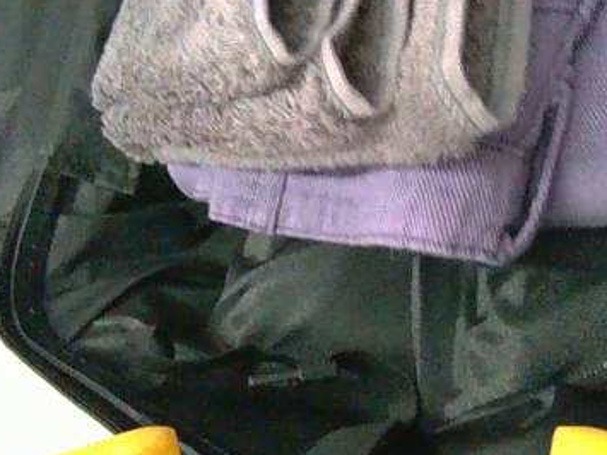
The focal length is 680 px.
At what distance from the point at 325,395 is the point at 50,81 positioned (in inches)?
11.22

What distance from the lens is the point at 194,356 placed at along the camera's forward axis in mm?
258

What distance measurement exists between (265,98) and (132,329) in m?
0.17

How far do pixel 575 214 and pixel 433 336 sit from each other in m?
0.09

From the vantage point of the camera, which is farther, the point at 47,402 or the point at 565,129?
the point at 47,402

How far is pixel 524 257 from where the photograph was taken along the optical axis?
0.714ft

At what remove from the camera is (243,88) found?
176 mm

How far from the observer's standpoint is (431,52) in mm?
145

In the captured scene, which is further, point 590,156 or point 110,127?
point 110,127

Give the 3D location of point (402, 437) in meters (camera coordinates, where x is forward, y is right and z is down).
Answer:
(0.222, 0.033, 0.069)

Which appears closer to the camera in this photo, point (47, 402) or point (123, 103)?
point (123, 103)

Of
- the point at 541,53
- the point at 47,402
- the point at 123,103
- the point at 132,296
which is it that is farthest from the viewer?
the point at 47,402

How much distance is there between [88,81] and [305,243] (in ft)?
0.46

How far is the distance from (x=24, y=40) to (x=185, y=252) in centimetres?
26.7

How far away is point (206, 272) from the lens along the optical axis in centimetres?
35.2

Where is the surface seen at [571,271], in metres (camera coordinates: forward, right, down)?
(0.213, 0.087, 0.014)

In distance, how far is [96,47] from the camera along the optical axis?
1.139ft

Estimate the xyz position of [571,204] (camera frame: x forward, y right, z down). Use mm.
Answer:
(185, 76, -7)

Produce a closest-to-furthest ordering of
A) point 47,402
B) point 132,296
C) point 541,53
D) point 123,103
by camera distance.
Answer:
point 541,53 → point 123,103 → point 132,296 → point 47,402

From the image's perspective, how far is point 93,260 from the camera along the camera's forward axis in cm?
34.7

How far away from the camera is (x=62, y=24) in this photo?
449 millimetres

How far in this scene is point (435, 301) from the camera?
0.27 metres

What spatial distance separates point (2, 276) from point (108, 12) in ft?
0.46
